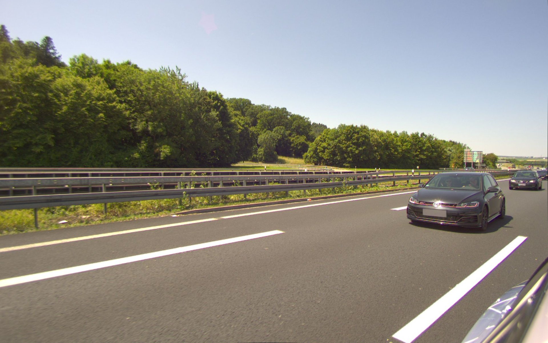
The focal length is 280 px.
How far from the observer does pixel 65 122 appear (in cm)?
3089

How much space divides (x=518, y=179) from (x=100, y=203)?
2717 cm

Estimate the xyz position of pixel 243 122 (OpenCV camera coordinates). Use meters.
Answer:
(-6.24, -10.14, 65.44)

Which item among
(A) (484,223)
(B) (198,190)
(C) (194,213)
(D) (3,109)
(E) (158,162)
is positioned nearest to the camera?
(A) (484,223)

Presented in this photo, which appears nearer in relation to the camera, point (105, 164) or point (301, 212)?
point (301, 212)

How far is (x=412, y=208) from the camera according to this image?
7.95 m

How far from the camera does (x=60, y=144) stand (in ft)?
101

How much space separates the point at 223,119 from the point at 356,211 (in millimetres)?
46524

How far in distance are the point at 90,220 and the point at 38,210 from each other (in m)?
1.24

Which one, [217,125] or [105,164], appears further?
[217,125]

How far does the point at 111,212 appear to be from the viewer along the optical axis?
933cm

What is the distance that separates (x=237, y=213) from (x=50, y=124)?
29.6 meters

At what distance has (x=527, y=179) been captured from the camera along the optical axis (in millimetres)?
20920

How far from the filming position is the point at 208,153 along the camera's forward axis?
53.8 meters

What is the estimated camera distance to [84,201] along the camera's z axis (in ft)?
25.9

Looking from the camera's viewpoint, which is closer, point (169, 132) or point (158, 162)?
point (158, 162)

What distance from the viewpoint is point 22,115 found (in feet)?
98.0

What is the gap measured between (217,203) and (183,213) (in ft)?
5.94

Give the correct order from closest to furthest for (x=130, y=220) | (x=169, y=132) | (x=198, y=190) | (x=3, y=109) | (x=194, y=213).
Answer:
(x=130, y=220) < (x=194, y=213) < (x=198, y=190) < (x=3, y=109) < (x=169, y=132)

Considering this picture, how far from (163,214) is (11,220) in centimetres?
371

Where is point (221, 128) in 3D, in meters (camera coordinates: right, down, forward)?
(-8.73, -6.83, 51.07)

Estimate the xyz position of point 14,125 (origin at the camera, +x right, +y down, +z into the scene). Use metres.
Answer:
(-25.14, -4.07, 27.81)

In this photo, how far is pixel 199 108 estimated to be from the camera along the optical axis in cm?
4626
